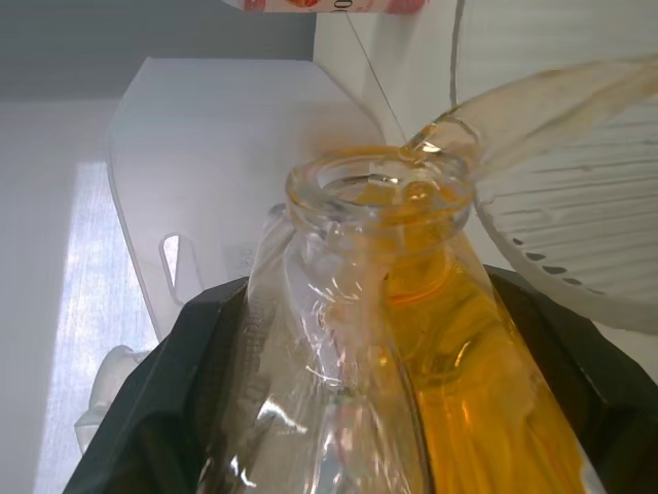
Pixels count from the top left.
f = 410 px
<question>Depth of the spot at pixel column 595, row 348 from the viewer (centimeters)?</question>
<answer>6.6 cm</answer>
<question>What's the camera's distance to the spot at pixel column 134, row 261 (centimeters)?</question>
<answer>34.7 cm</answer>
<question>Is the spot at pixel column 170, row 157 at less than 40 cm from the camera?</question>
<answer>Yep</answer>
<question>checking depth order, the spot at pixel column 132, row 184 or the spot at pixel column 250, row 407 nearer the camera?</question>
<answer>The spot at pixel column 250, row 407</answer>
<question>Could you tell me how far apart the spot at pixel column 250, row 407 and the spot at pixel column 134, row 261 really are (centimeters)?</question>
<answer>32.1 cm</answer>
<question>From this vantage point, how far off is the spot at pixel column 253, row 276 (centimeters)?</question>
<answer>8.3 cm</answer>
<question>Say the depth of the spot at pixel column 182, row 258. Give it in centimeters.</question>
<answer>35.5 cm</answer>
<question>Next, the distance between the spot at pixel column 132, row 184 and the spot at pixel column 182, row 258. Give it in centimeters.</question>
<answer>7.7 cm</answer>
